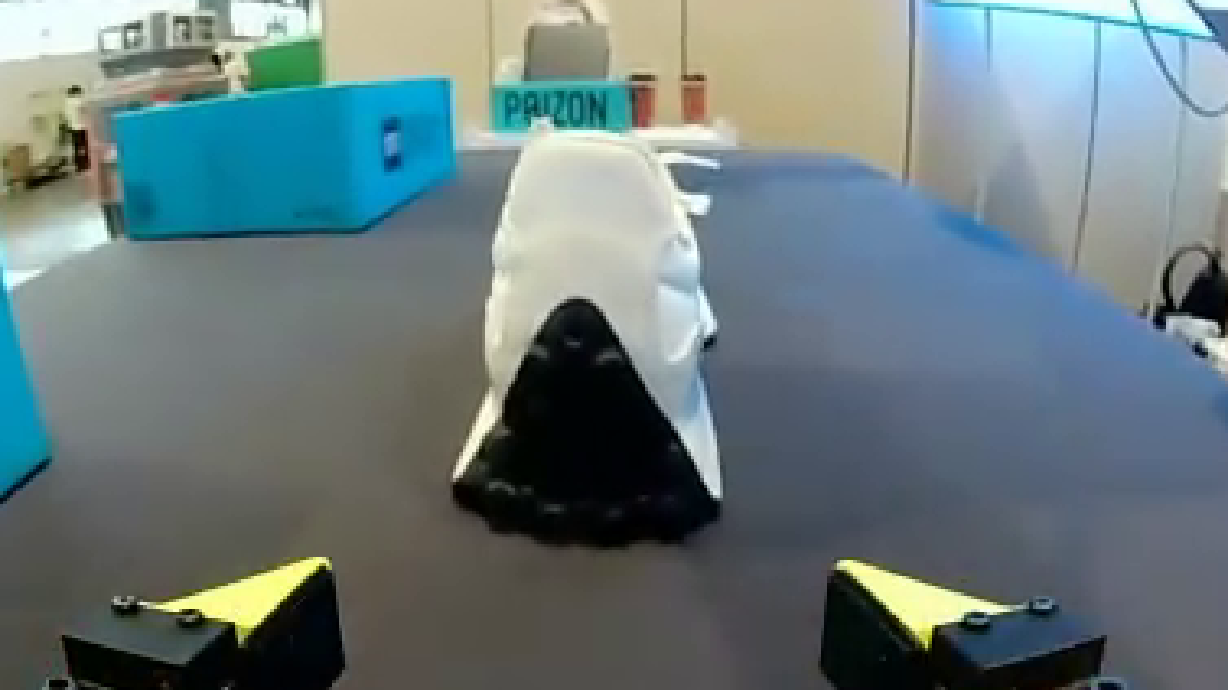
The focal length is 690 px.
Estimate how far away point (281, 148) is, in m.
0.60
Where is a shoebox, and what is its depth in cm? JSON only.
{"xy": [320, 157], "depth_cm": 60.1}
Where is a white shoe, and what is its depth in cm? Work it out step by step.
Location: (587, 444)
Edges: (587, 135), (587, 541)
Size in pixels = 541 - 135 = 406 px
Physical size ≈ 12.5 cm
Distance from the camera = focal length * physical size / size in pixels = 690 * 12.5 / 406 = 21.2 cm
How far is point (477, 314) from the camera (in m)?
0.41
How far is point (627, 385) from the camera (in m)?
0.19
